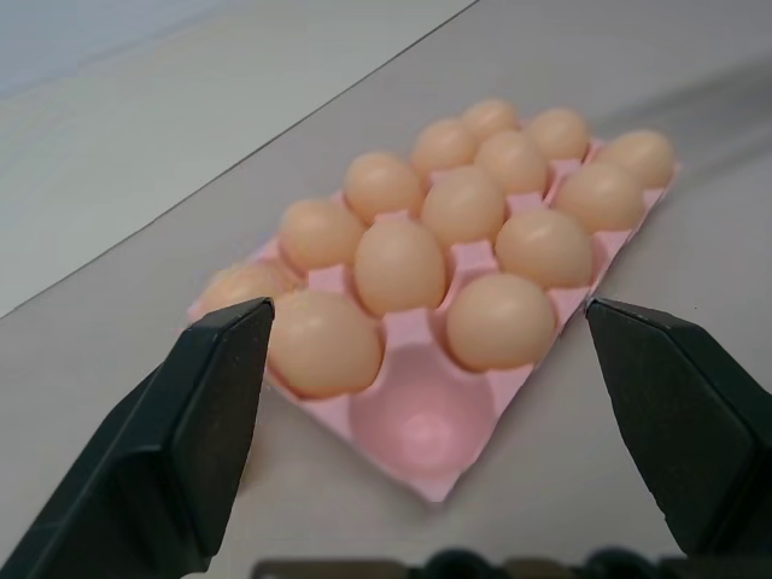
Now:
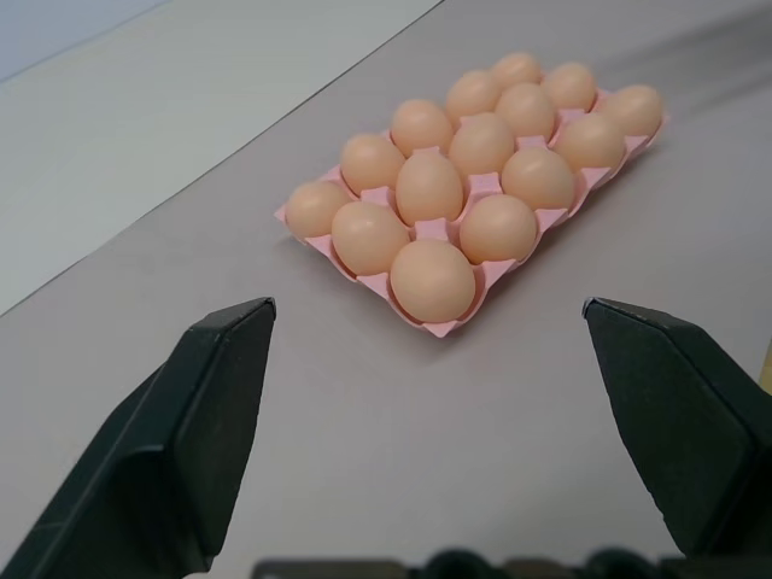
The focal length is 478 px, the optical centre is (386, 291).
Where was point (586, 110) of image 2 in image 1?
[581, 161]
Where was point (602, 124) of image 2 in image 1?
[613, 177]
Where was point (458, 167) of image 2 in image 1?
[437, 235]
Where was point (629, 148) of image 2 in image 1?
[647, 205]
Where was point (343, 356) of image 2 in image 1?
[287, 523]
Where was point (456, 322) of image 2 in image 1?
[458, 475]
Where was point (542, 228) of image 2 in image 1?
[562, 317]
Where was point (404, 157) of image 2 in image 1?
[364, 225]
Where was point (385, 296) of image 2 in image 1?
[347, 433]
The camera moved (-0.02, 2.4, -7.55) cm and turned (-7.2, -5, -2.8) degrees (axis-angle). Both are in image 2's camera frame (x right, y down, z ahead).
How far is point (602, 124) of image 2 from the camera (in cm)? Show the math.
Match in image 1: (613, 177)
Lens distortion: small
Corrected for the turn = (613, 177) rotated by (7.2, 5, 2.8) degrees = (684, 117)
Disparity in x = 684 - 602 = 82 px
Pixels from centre = 684 - 386 = 298 px
Depth = (focal length × move right - pixels from centre × move ahead) / disparity = (478 × (-0.02) - 298 × (-7.55)) / 82 = (-9.56 - (-2249.9)) / 82 = 2240.34 / 82 = 27.3 cm
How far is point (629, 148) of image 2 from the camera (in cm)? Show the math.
Match in image 1: (647, 205)
Lens distortion: small
Corrected for the turn = (647, 205) rotated by (7.2, 5, 2.8) degrees = (719, 150)
Disparity in x = 719 - 629 = 90 px
Pixels from centre = 719 - 386 = 333 px
Depth = (focal length × move right - pixels from centre × move ahead) / disparity = (478 × (-0.02) - 333 × (-7.55)) / 90 = (-9.56 - (-2514.15)) / 90 = 2504.59 / 90 = 27.8 cm
